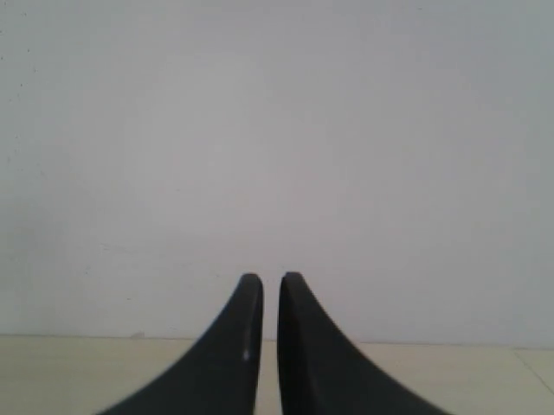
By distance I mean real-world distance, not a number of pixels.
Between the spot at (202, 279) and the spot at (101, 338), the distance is 8 inches.
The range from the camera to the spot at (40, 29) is 23 inches.
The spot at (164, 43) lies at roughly 23 inches from the camera.
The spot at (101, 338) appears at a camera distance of 27 inches.
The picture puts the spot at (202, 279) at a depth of 26 inches.
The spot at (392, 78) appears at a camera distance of 23 inches.
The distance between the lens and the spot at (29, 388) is 23 inches.
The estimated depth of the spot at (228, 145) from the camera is 24 inches.
